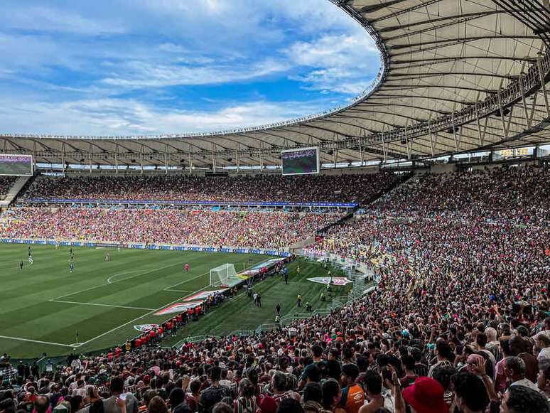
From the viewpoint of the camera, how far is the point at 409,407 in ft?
13.9

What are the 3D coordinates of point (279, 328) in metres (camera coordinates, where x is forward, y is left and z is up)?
(20.06, -0.23, -6.02)

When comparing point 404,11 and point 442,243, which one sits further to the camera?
point 442,243

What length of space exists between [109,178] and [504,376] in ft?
272

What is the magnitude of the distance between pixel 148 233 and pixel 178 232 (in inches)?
164

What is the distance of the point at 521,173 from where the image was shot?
1816 inches

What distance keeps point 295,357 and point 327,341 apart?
2856 mm

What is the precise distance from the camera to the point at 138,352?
17297 mm

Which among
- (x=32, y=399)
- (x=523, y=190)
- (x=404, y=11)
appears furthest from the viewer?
(x=523, y=190)

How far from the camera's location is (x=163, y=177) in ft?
257

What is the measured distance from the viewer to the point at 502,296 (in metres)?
16.6

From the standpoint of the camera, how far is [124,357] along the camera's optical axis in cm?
1591

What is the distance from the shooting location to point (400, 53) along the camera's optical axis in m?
24.2

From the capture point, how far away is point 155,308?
2533cm

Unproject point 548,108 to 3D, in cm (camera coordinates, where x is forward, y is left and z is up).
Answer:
(1947, -1313, 471)

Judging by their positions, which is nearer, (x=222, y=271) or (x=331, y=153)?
(x=222, y=271)

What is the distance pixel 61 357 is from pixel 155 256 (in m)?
27.5

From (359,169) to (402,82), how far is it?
37863mm

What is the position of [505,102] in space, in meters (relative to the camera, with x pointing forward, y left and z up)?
(26.20, -14.91, 6.76)

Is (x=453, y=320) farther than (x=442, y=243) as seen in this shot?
No

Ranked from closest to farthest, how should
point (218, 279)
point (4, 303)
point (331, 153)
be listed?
point (4, 303) < point (218, 279) < point (331, 153)

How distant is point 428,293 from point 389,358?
1559 cm

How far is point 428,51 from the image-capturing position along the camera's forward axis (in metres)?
23.4
